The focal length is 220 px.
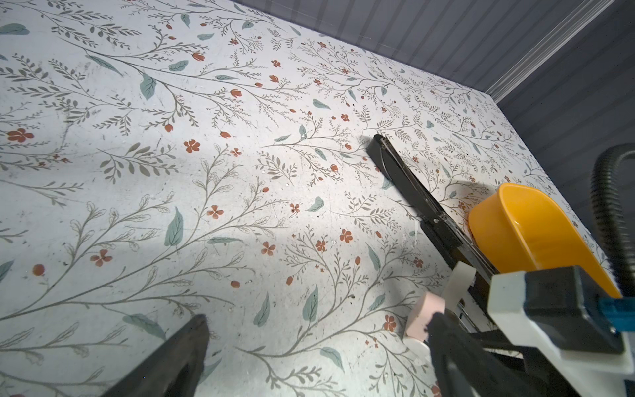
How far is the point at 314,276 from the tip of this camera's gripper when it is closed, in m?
0.14

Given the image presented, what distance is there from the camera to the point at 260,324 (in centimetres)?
19.1

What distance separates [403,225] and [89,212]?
332 mm

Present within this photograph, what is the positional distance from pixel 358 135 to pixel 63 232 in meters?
0.35

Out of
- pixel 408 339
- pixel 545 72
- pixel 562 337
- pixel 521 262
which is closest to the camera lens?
pixel 562 337

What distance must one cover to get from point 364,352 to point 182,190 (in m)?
0.23

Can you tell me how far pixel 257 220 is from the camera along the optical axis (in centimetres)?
23.4

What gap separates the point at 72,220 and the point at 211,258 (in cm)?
10.7

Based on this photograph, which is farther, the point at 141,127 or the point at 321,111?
the point at 321,111

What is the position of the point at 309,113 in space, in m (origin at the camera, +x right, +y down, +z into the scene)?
(-0.013, -0.123, 0.345)

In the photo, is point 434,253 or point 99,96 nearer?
point 99,96

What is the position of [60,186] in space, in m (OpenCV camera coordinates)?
(-0.212, -0.009, 0.183)

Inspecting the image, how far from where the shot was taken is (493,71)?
700 millimetres

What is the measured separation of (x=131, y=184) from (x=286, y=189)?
0.483 feet

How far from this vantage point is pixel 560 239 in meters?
0.36

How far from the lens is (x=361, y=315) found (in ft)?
0.75

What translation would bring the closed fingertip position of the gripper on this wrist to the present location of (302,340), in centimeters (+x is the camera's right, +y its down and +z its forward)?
(-1.3, 6.7, 10.3)

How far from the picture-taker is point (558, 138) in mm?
617

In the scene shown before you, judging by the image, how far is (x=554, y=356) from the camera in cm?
12.4

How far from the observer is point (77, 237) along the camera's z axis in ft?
0.57

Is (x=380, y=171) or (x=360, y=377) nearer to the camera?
(x=360, y=377)

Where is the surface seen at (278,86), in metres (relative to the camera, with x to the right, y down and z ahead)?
(-0.062, -0.163, 0.347)

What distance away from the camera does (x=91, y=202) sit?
0.612 feet

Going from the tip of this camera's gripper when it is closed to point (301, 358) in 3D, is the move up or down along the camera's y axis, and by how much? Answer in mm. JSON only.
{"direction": "down", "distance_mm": 77}

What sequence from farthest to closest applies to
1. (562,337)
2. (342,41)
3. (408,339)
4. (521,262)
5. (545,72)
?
(545,72) → (342,41) → (521,262) → (408,339) → (562,337)

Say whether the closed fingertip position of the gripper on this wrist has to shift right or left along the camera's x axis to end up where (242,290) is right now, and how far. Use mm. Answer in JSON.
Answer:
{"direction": "left", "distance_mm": 66}

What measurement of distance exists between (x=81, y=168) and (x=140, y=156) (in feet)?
0.14
